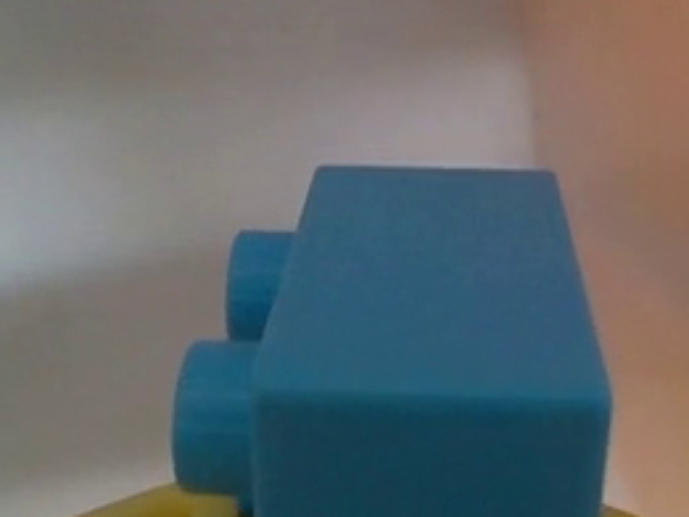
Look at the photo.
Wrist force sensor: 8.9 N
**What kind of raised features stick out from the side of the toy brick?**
Round, cylindrical studs

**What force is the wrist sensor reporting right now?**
8.9 N

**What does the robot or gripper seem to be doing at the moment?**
Probably picking up or handling a toy brick

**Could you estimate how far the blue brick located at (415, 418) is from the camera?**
approx. 5.6 centimeters

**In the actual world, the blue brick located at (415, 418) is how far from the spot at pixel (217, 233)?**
approx. 8.7 centimeters

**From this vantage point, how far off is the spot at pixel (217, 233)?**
approx. 14.0 centimeters

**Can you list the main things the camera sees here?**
A blue toy brick, bits of something yellow, and a pale background

